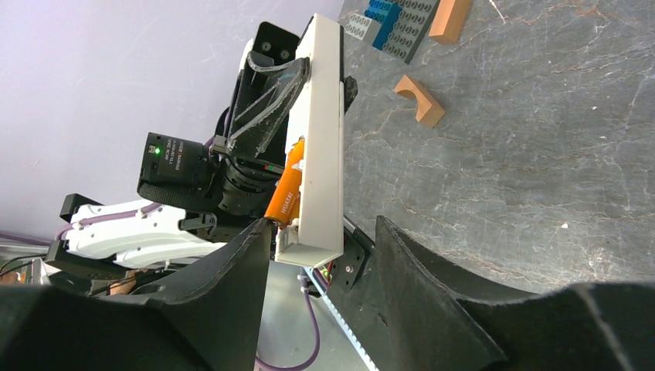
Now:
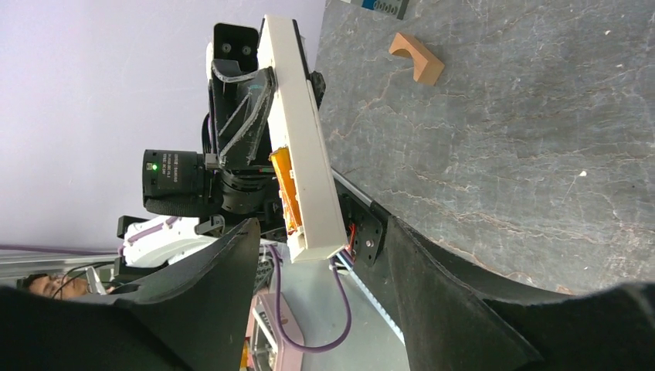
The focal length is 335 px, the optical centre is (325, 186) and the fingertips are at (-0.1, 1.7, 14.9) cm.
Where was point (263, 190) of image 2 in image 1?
[262, 194]
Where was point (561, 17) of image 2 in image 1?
[556, 88]
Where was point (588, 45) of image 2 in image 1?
[577, 115]
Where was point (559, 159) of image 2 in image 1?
[544, 210]
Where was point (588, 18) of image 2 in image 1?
[579, 94]
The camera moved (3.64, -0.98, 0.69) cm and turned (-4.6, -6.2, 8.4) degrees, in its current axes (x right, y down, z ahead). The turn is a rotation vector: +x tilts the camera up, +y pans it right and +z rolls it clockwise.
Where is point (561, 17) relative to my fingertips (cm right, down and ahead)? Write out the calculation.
Same point in image 1: (556, 88)
Lens distortion: small
Corrected for the turn = (556, 88) rotated by (4.6, 6.2, -8.4) degrees = (601, 8)
Shift in x = 601 - 561 = 40 px
Pixels from centre = 601 - 325 = 276 px
Depth = (focal length · move right - pixels from centre · move ahead) / shift = (335 · 3.64 - 276 · 0.69) / 40 = (1219.4 - 190.44) / 40 = 1028.96 / 40 = 25.7 cm
Right of the camera ≈ 18.3 cm
Down from the camera ≈ -13.1 cm
Offset = (right, down, depth) - fingertips = (18.3, -13.1, 25.7) - (-0.1, 1.7, 14.9) = (18.4, -14.8, 10.8) cm
Is that point where the fingertips would close? no
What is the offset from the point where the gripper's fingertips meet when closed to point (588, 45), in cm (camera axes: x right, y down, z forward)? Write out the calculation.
Same point in image 1: (577, 115)
Lens distortion: small
Corrected for the turn = (577, 115) rotated by (4.6, 6.2, -8.4) degrees = (630, 34)
Shift in x = 630 - 588 = 42 px
Pixels from centre = 630 - 325 = 305 px
Depth = (focal length · move right - pixels from centre · move ahead) / shift = (335 · 3.64 - 305 · 0.69) / 42 = (1219.4 - 210.45) / 42 = 1008.95 / 42 = 24.0 cm
Right of the camera ≈ 19.0 cm
Down from the camera ≈ -10.2 cm
Offset = (right, down, depth) - fingertips = (19.0, -10.2, 24.0) - (-0.1, 1.7, 14.9) = (19.1, -11.9, 9.1) cm
Is that point where the fingertips would close? no
